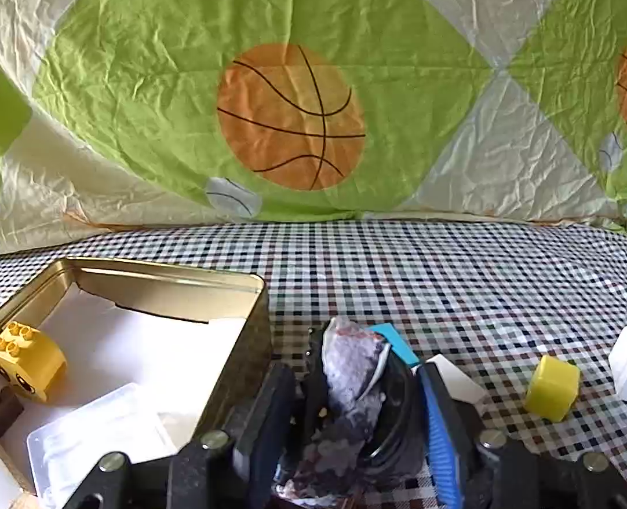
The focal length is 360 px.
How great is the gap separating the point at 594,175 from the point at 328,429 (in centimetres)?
56.1

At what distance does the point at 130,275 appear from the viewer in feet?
0.81

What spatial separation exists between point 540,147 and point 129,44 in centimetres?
50.7

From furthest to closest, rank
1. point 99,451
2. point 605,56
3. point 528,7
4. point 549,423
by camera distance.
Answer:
point 605,56, point 528,7, point 549,423, point 99,451

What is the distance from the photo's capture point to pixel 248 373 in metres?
0.18

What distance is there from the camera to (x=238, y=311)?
23.6cm

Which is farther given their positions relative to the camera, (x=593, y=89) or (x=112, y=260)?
(x=593, y=89)

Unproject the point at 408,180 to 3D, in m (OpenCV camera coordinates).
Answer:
(0.108, -0.087, 0.395)

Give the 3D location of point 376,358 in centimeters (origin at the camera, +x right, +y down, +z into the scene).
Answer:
(2.1, 3.5, 11.4)

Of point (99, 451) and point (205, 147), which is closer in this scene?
point (99, 451)

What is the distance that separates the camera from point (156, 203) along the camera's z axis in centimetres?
39.4

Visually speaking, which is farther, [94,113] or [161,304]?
[94,113]

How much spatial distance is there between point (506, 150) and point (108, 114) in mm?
470

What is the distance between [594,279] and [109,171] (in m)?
0.58

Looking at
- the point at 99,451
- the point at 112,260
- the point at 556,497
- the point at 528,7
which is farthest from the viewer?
the point at 528,7

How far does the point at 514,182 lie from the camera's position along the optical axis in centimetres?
41.0

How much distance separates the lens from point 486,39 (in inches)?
12.66

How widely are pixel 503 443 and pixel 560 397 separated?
0.463 ft

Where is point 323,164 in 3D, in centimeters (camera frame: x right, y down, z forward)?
(1.0, -9.7, 37.3)

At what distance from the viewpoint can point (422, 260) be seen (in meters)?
0.35

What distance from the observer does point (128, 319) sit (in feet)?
0.82

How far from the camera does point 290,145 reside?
1.179 ft

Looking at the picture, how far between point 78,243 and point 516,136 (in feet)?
1.89
